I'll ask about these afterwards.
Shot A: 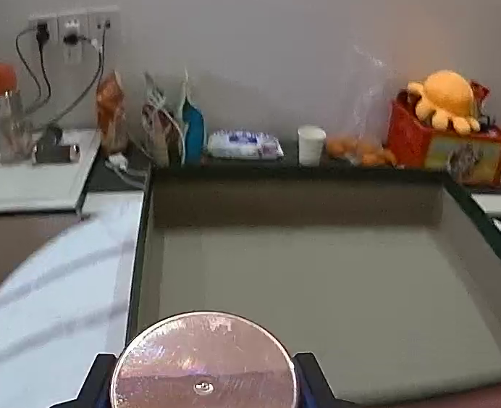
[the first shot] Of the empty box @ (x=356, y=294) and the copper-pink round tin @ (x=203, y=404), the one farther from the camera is the empty box.
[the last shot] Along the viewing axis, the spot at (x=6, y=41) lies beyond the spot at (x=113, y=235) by 662 millimeters.
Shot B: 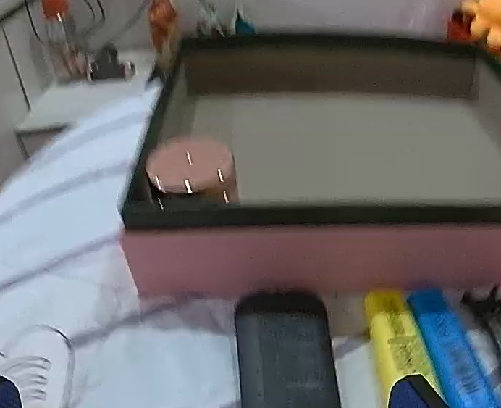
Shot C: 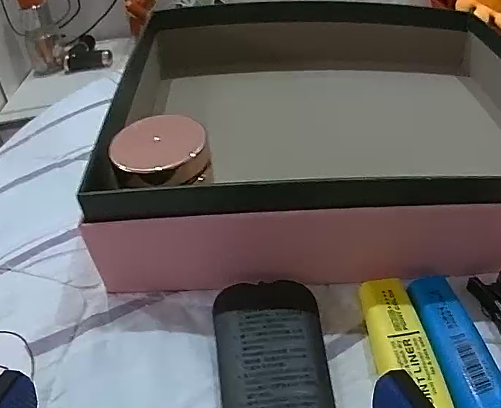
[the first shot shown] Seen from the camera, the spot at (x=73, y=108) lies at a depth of 1147 millimeters.
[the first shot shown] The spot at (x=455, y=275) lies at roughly 353 millimeters from the camera.
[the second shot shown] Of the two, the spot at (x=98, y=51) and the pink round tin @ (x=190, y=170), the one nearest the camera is the pink round tin @ (x=190, y=170).
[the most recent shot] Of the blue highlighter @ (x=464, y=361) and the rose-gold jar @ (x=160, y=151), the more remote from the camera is the rose-gold jar.
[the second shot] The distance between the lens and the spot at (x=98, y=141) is 341 millimeters.
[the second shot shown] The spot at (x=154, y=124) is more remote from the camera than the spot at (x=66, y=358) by 69 millimeters.
